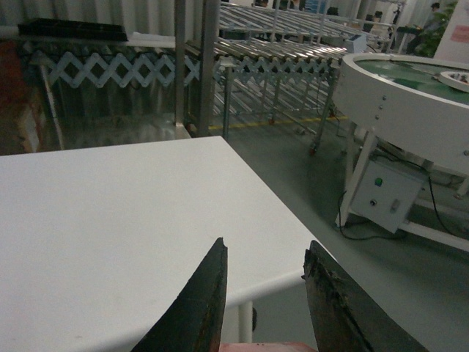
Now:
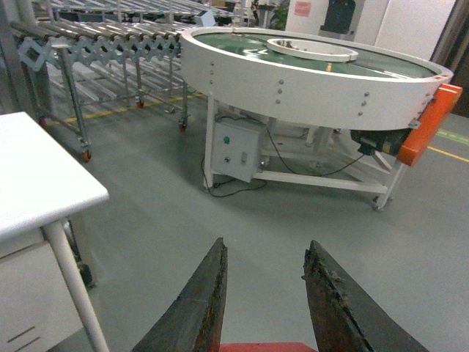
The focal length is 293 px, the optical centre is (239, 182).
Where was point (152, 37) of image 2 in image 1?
[306, 60]
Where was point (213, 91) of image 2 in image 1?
[377, 127]
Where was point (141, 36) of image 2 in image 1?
[296, 59]
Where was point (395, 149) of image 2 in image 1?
out of view
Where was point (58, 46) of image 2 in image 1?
[226, 65]
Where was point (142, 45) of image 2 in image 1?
[295, 68]
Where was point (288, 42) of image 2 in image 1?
[463, 77]
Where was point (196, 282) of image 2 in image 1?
on the gripper
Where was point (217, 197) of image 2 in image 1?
[348, 239]
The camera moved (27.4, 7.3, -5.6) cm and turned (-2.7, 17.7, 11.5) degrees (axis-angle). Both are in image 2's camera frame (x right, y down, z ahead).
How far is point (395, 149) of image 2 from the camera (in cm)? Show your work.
Same point in image 1: out of view, so can't triangulate
Estimated depth ≈ 160.4 cm
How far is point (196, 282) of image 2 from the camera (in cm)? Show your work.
Same point in image 1: it moves with the camera, so can't triangulate
Estimated depth ≈ 7.8 cm
